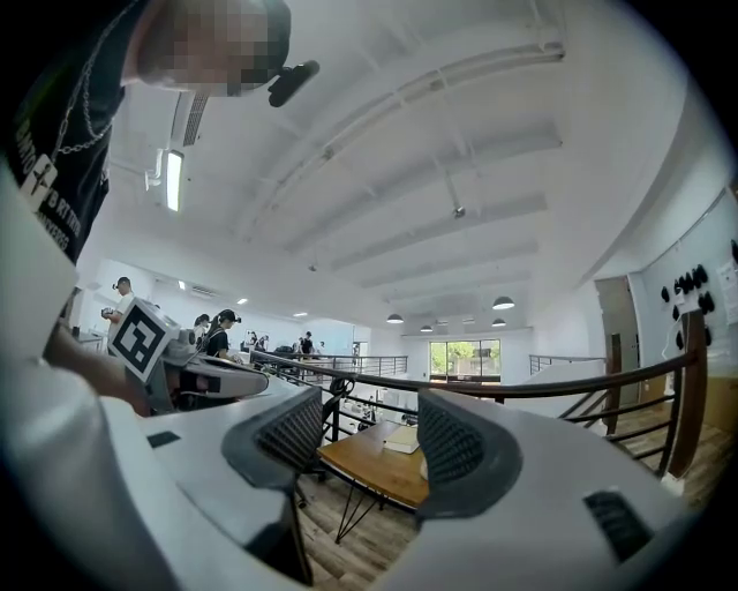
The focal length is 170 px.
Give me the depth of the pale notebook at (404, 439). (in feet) 2.4
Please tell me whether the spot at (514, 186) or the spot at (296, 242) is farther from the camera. spot at (296, 242)
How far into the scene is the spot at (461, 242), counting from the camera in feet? 12.2
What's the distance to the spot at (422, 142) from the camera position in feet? 5.6
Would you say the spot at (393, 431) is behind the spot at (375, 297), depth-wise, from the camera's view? No.
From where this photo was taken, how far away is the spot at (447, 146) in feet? 5.6
